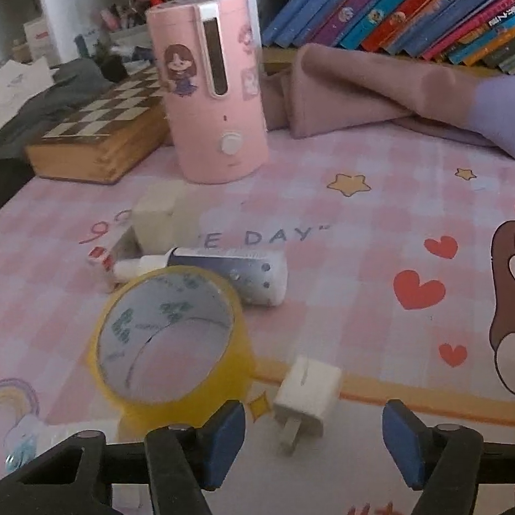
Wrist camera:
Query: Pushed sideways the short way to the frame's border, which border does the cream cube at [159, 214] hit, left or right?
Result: Left.
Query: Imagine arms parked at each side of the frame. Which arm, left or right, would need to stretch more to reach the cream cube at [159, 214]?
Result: Right.
